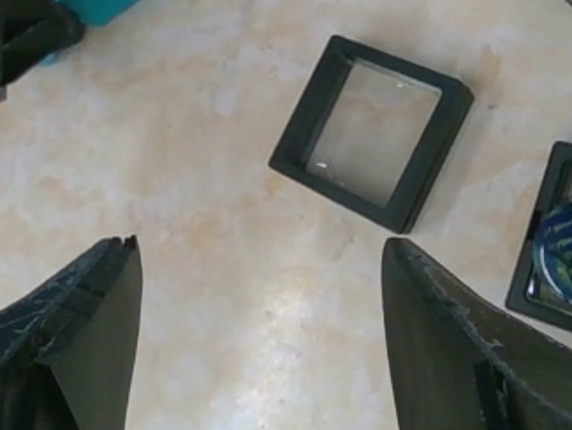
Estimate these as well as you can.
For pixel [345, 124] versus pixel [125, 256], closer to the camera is pixel [125, 256].
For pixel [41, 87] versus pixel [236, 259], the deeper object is pixel [41, 87].
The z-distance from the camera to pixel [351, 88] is 35.9 cm.
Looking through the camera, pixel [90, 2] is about 42.9 cm away.
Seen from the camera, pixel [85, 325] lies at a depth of 10.8 cm.
